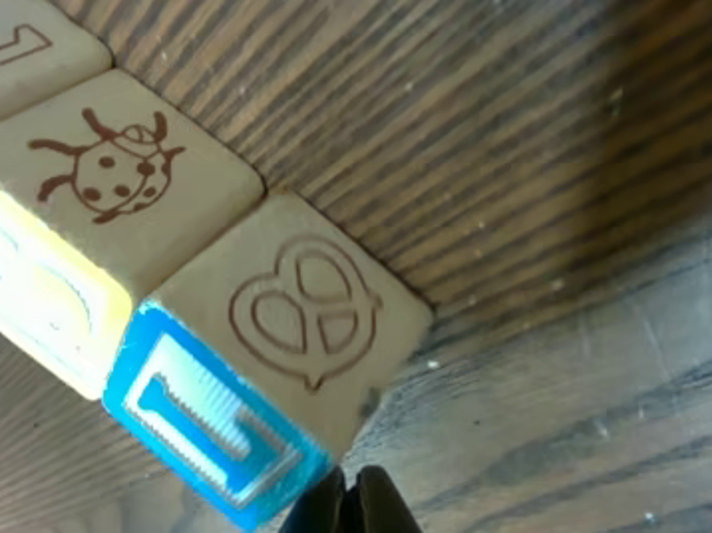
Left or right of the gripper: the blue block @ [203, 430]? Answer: Left.
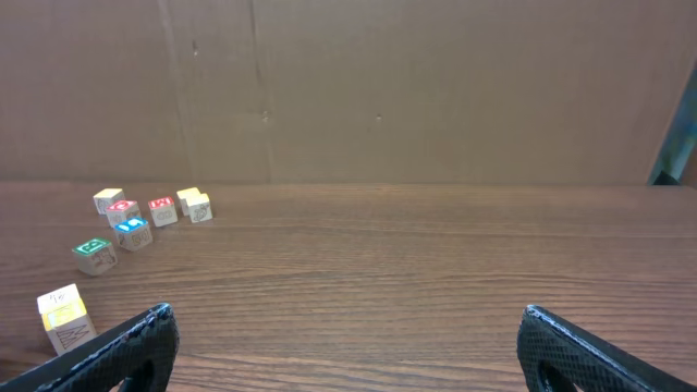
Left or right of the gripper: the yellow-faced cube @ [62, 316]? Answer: Left.
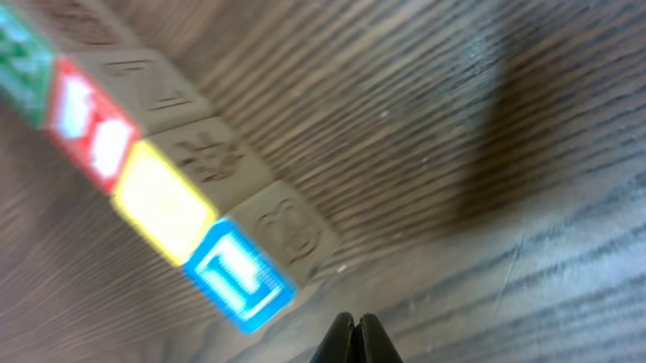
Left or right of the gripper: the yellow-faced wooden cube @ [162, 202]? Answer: Left.
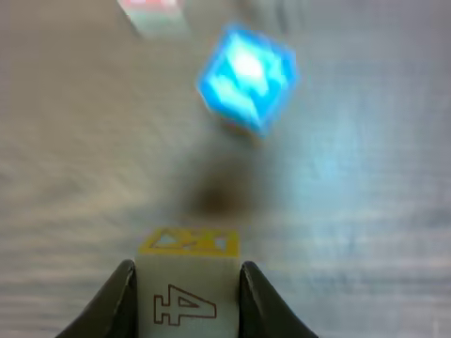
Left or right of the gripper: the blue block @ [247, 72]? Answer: Right.
